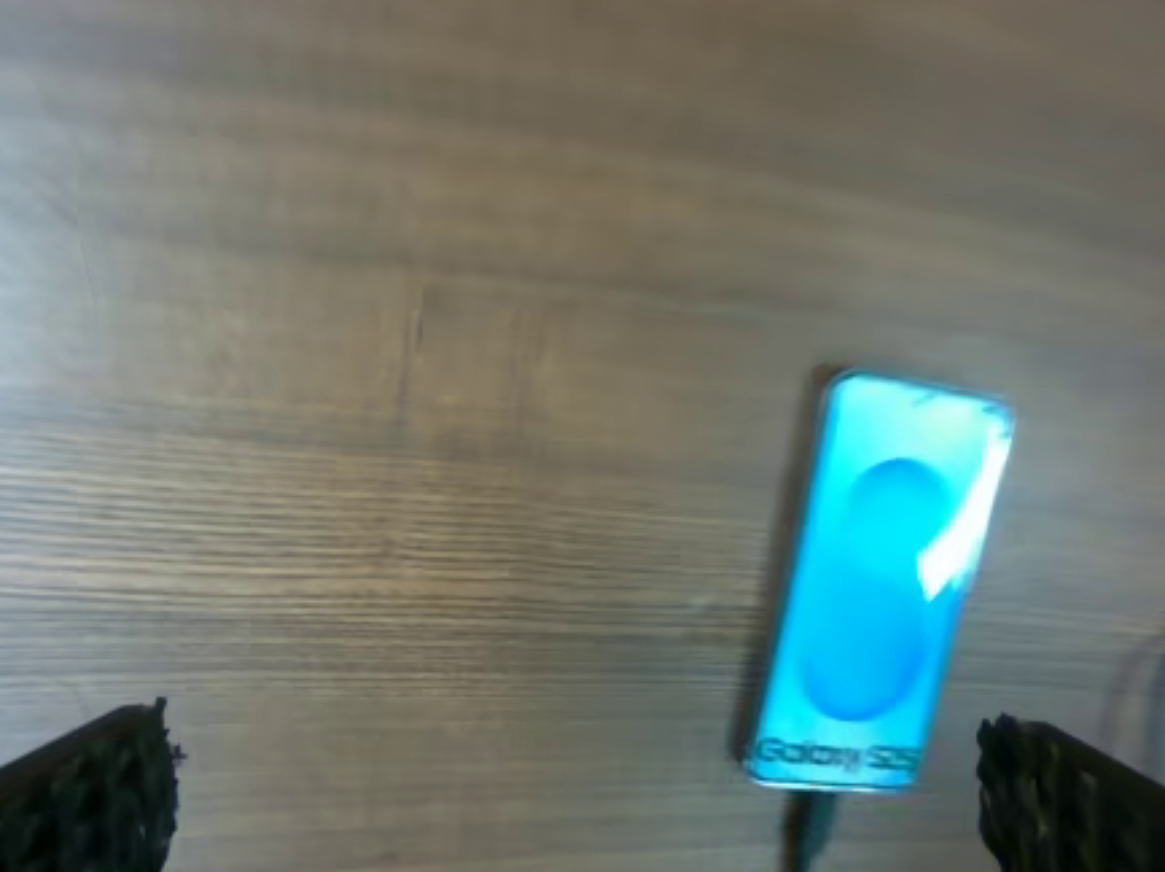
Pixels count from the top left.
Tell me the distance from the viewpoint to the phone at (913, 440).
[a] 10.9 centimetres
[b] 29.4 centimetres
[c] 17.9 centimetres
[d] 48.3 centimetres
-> [b] 29.4 centimetres
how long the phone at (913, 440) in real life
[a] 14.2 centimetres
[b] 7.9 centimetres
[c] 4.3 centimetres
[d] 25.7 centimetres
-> [a] 14.2 centimetres
